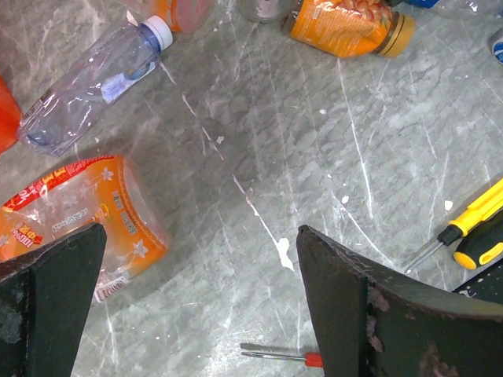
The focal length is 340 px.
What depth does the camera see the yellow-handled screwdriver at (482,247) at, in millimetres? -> Looks like 313 millimetres.
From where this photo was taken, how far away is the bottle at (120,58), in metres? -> The camera is 0.32 metres from the bottle at (120,58).
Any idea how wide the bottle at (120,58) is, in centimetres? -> Approximately 5 centimetres.
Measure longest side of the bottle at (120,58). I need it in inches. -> It's about 7 inches long.
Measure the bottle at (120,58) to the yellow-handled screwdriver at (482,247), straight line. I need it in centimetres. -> Around 38 centimetres.
